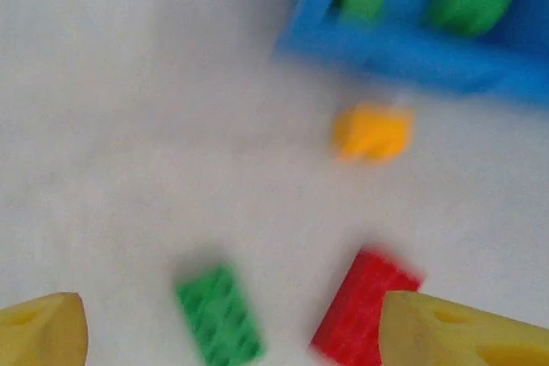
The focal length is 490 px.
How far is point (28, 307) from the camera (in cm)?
8.3
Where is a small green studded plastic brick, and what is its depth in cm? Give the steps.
Location: (214, 307)
Edge pixels: (192, 334), (248, 309)
Size in pixels = sqrt((248 - 192)^2 + (334 - 309)^2) = 61 px
Actual size: about 3.0 cm
Depth = focal length * actual size / size in pixels = 490 * 3.0 / 61 = 24.1 cm
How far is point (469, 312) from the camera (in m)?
0.08
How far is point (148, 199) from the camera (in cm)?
26.1
